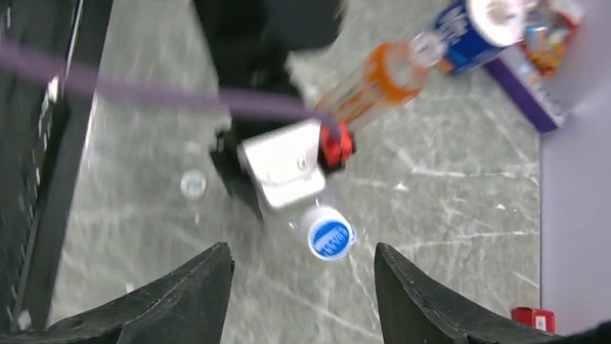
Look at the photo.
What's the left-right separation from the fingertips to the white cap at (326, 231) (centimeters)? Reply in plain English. The lateral offset of the white cap at (326, 231) from the gripper fingertips is 1.2 cm to the right.
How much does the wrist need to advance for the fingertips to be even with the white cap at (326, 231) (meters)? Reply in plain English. The axial distance from the jaws to the white cap at (326, 231) is 0.062 m.
